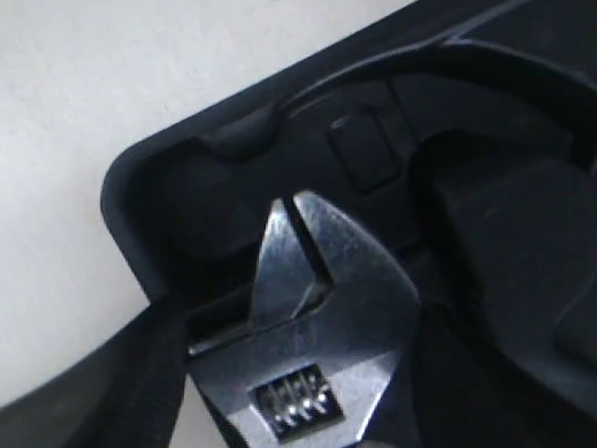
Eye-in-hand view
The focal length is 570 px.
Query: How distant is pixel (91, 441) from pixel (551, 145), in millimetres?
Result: Roughly 129 millimetres.
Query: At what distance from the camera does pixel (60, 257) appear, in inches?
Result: I'd say 5.7 inches.
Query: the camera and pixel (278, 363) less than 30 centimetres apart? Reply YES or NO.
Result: YES
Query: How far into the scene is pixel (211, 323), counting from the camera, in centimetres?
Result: I'd estimate 12.7 centimetres.
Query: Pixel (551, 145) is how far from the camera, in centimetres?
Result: Approximately 14.8 centimetres.
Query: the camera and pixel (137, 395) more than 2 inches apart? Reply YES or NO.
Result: YES
